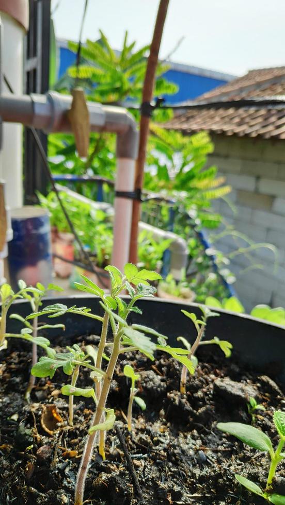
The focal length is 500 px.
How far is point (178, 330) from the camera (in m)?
0.637
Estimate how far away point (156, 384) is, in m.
0.576
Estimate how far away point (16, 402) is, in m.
0.558
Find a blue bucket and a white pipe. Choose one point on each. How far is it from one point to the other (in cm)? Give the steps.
Blue bucket: at (30, 247), depth ≈ 97.4 cm
White pipe: at (123, 212), depth ≈ 91.5 cm
Offset in the image plane ≈ 19.5 cm
Depth offset = 97.4 - 91.5 = 5.9 cm
Straight-line distance = √(offset in the image plane² + depth offset²) = √(19.5² + 5.9²) = 20.4 cm
